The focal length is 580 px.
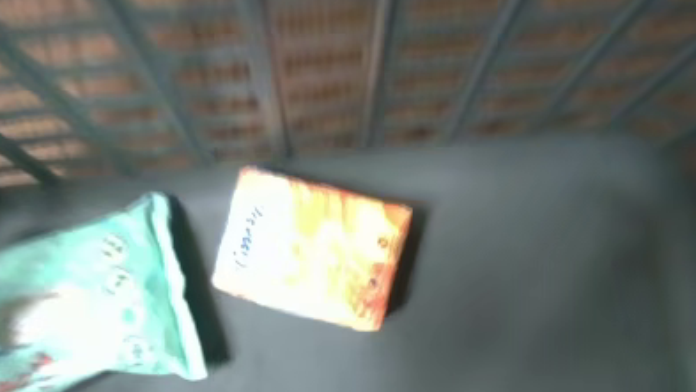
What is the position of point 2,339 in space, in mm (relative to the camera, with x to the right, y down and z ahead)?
(-146, 60, 223)

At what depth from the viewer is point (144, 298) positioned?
234 mm

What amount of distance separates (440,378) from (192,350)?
0.358 feet

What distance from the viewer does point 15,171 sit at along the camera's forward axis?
9.14 inches

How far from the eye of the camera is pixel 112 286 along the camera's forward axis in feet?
0.766

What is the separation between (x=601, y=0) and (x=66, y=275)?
217 mm

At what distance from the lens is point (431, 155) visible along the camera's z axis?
270 mm

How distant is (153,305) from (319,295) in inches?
2.80

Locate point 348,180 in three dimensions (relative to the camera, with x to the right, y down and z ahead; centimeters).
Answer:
(-0.1, -0.7, 26.7)

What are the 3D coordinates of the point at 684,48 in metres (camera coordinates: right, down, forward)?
(0.108, -0.047, 0.204)

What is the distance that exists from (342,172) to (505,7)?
0.381 ft

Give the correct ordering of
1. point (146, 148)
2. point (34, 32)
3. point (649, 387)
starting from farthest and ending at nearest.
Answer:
point (649, 387) → point (146, 148) → point (34, 32)

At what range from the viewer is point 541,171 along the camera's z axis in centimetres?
27.3

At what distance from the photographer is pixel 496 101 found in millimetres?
229

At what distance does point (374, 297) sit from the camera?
23.6 centimetres

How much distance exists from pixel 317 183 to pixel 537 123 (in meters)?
0.096

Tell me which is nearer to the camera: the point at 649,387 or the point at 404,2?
the point at 404,2

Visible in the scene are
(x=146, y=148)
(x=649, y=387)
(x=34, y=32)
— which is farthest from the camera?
(x=649, y=387)

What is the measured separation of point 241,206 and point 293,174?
0.111 ft

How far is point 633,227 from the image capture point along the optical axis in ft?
0.884

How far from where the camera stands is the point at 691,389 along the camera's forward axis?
25.3 centimetres

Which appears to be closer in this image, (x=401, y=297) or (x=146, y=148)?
(x=146, y=148)

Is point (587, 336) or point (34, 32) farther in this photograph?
point (587, 336)
